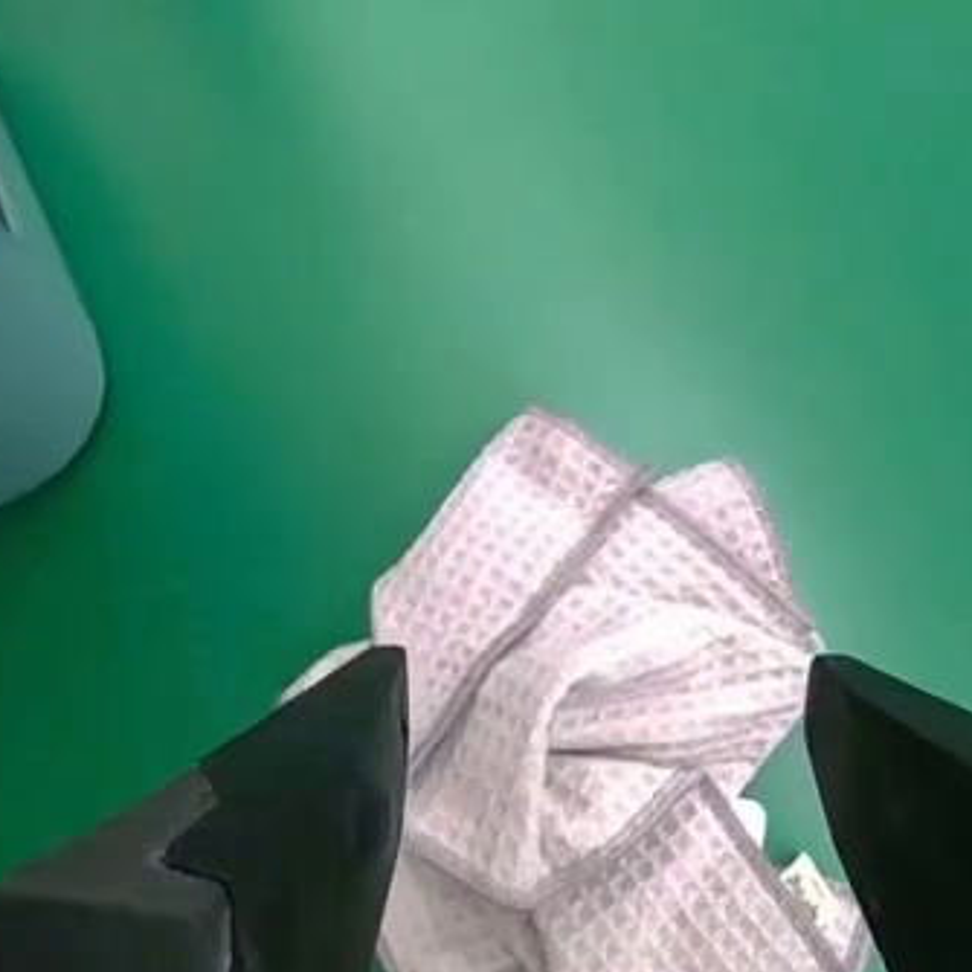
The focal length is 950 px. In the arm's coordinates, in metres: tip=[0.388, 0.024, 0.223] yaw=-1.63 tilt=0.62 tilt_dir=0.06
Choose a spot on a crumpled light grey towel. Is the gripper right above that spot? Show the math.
Crumpled light grey towel: pixel (602, 712)
Where the gripper would land: (611, 741)
Gap right in the image ≈ -0.003 m
Gap up in the image ≈ 0.009 m
Image right, in the arm's axes = (cos(yaw), sin(yaw)) = (cos(-1.63), sin(-1.63)) = (-0.059, -0.998)
Image up, in the arm's axes = (-sin(yaw), cos(yaw)) = (0.998, -0.059)
Move = gap right · image right + gap up · image up = -0.003 · (-0.059, -0.998) + 0.009 · (0.998, -0.059) = (0.009, 0.002) m
Target = tip + move = (0.388, 0.024) + (0.009, 0.002) = (0.397, 0.026) m
Distance to move = √(0.009² + 0.002²) = 0.009 m
Lined up (within 0.02 m)? 0.009 < 0.02, so yes
